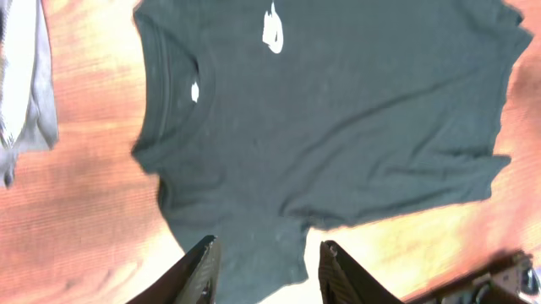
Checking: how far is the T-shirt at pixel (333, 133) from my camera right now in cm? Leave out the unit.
36.5
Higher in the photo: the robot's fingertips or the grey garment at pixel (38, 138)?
the grey garment at pixel (38, 138)
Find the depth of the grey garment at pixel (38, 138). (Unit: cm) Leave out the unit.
24.2
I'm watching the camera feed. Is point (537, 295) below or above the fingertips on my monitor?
below
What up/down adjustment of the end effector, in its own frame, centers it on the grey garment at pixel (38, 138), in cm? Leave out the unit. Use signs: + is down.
2.3
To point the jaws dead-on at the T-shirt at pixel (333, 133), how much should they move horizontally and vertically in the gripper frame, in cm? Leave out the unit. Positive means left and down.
-8.2, 6.6
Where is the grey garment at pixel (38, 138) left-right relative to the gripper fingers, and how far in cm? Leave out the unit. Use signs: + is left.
20.7
